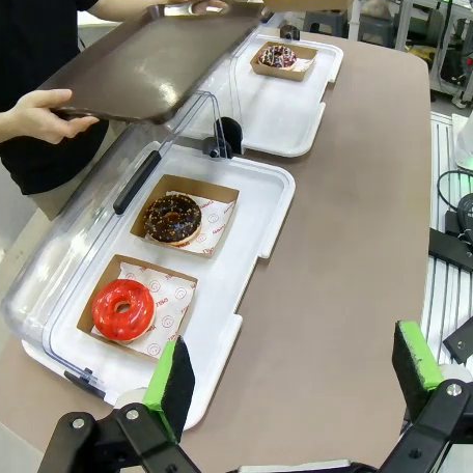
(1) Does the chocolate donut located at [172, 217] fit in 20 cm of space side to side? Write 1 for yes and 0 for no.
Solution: 1
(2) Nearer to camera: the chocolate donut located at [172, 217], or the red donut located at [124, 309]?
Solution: the red donut
